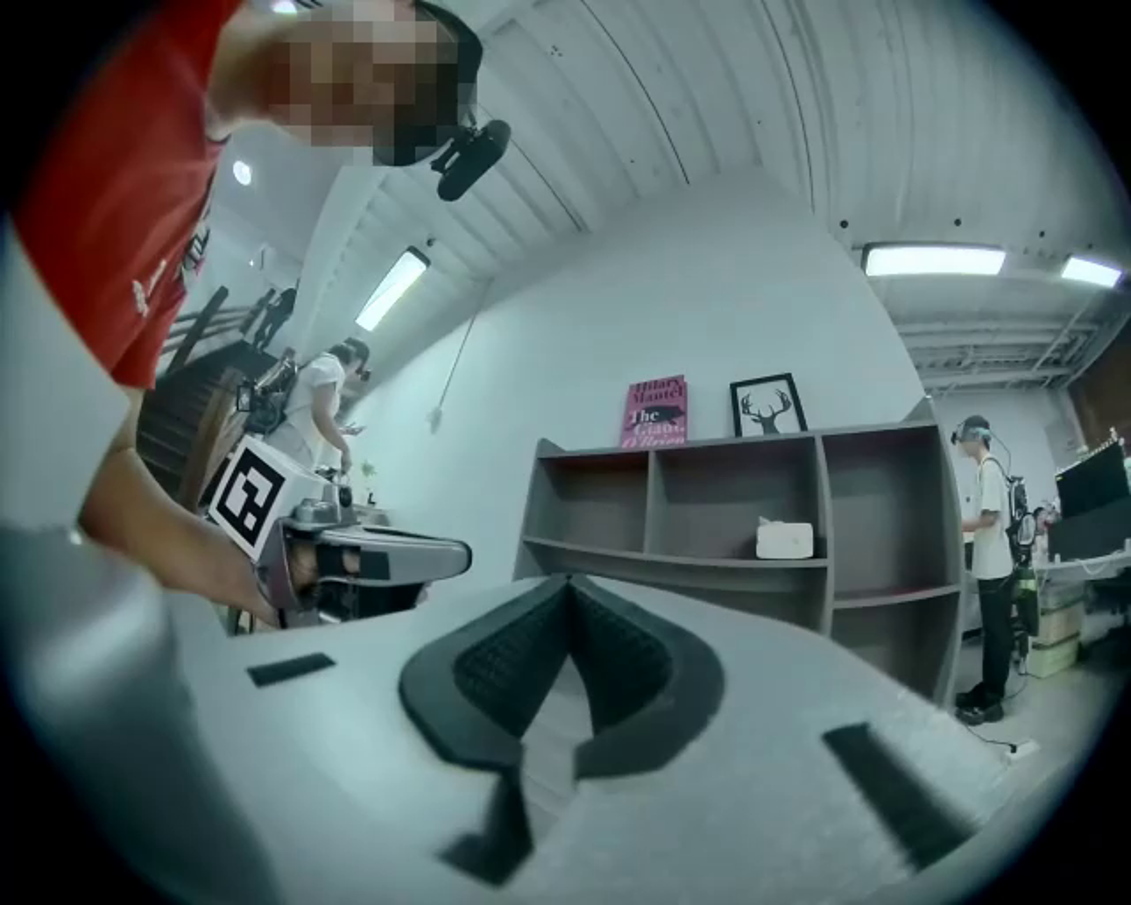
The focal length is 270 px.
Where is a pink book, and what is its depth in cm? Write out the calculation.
Location: (658, 409)
Edges: (624, 411), (686, 411)
Span in pixels = 686 - 624 = 62 px
Physical span ~ 16.0 cm
Depth = focal length * physical span / span in pixels = 270 * 16.0 / 62 = 69.7 cm
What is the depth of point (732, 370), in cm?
61.6
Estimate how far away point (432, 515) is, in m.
1.15
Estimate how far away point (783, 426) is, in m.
0.46
